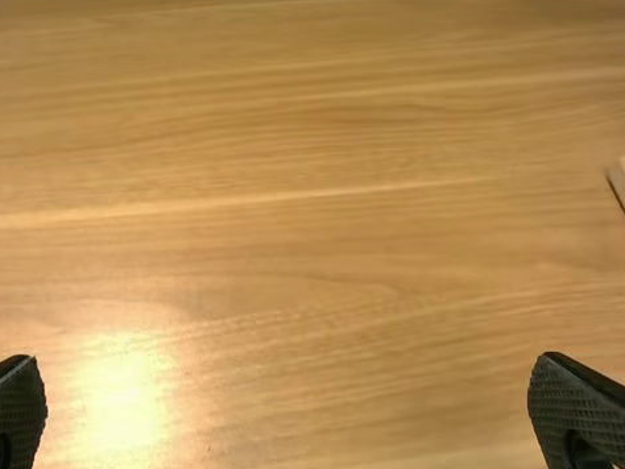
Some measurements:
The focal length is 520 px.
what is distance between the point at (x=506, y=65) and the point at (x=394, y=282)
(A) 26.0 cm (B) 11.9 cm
(A) 26.0 cm
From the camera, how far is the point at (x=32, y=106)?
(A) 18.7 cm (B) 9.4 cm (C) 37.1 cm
(C) 37.1 cm
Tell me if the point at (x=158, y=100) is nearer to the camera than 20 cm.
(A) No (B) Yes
(A) No
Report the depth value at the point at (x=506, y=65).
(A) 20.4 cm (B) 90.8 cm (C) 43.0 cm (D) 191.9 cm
(C) 43.0 cm
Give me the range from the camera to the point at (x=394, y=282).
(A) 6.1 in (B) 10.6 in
(B) 10.6 in
